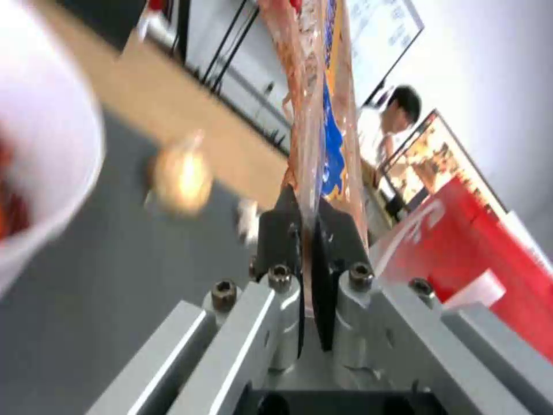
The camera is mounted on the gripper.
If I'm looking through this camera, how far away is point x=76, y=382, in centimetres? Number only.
20.0

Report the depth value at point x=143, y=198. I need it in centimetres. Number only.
33.8

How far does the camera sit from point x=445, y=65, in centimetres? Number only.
329.1

